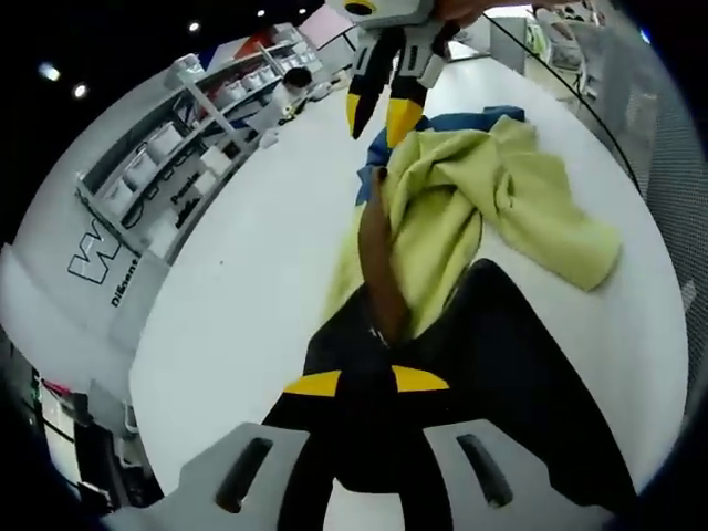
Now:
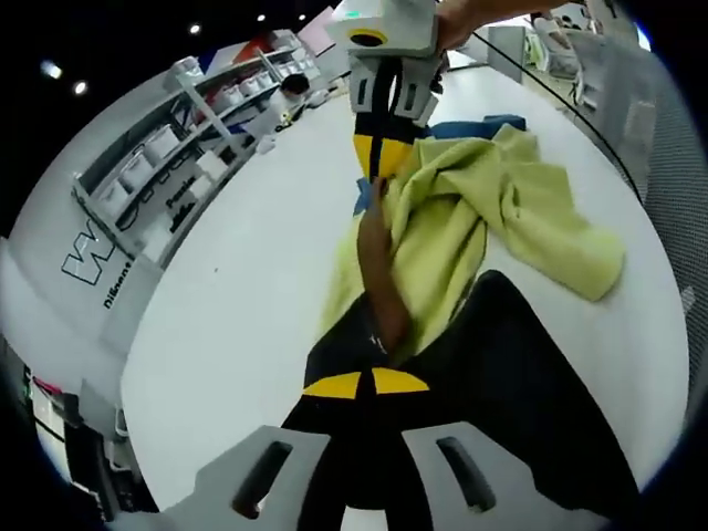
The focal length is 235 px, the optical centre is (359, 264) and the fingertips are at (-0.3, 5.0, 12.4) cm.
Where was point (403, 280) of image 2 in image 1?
[400, 269]
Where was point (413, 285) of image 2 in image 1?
[409, 274]
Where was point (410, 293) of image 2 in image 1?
[408, 282]
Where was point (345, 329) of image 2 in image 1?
[344, 320]
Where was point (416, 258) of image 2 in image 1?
[413, 247]
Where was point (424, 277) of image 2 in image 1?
[420, 266]
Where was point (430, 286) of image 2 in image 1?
[426, 276]
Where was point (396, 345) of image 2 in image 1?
[397, 337]
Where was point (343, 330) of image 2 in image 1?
[342, 321]
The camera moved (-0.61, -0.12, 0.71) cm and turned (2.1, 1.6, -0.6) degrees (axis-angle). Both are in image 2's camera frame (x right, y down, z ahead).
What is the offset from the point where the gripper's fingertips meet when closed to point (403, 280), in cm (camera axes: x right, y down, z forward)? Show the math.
In image 1: (400, 269)
Lens distortion: small
Without the rotation = (400, 269) rotated by (-2.1, -1.6, 0.6) degrees = (393, 278)
Shift in x = 393 - 403 = -10 px
Pixels from centre = 393 - 359 = 34 px
Depth = (focal length × move right - pixels from centre × move ahead) / shift = (235 × (-0.61) - 34 × 0.71) / (-10) = (-143.35 - 24.14) / (-10) = -167.49 / (-10) = 16.7 cm
Right of the camera = (x - centre x) × depth / focal length = (403 - 359) × 16.7 / 235 = 3.1 cm
Down from the camera = (y - centre y) × depth / focal length = (280 - 264) × 16.7 / 235 = 1.1 cm
Offset = (right, down, depth) - fingertips = (3.1, 1.1, 16.7) - (-0.3, 5.0, 12.4) = (3.4, -3.9, 4.3) cm
Is that point where the fingertips would close? no
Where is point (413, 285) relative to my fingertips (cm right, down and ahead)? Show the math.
In image 1: (409, 274)
Lens distortion: small
Without the rotation = (409, 274) rotated by (-2.1, -1.6, 0.6) degrees = (402, 283)
Shift in x = 402 - 413 = -11 px
Pixels from centre = 402 - 359 = 43 px
Depth = (focal length × move right - pixels from centre × move ahead) / shift = (235 × (-0.61) - 43 × 0.71) / (-11) = (-143.35 - 30.53) / (-11) = -173.88 / (-11) = 15.8 cm
Right of the camera = (x - centre x) × depth / focal length = (413 - 359) × 15.8 / 235 = 3.6 cm
Down from the camera = (y - centre y) × depth / focal length = (285 - 264) × 15.8 / 235 = 1.4 cm
Offset = (right, down, depth) - fingertips = (3.6, 1.4, 15.8) - (-0.3, 5.0, 12.4) = (3.9, -3.6, 3.4) cm
Is that point where the fingertips would close? no
